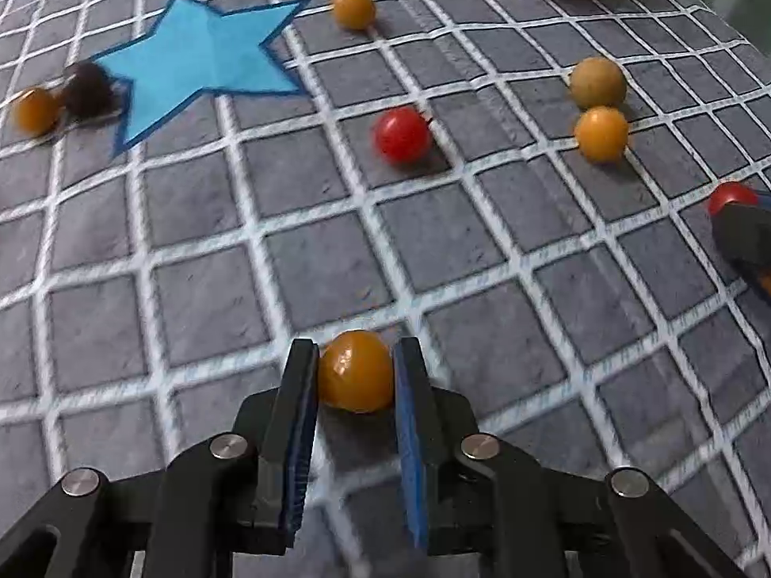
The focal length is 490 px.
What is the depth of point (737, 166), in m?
0.183
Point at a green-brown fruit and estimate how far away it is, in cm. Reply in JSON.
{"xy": [597, 82], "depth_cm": 18.3}
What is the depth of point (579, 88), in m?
0.189
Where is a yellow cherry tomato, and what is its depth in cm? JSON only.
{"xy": [356, 372], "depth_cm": 11.1}
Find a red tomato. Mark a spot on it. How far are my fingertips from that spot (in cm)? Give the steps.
Where the fingertips would meet: at (355, 355), depth ≈ 13.1 cm
Red tomato: at (401, 134), depth ≈ 16.8 cm
Ahead = object depth − fingertip depth = 16.8 − 13.1 = 3.7 cm
Right of the fingertips ≈ 1.6 cm
Down from the fingertips ≈ -6.7 cm
Straight-line distance = √(ahead² + right² + down²) = √(3.7² + 1.6² + (-6.7)²) = 7.8 cm
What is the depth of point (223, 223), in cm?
16.2
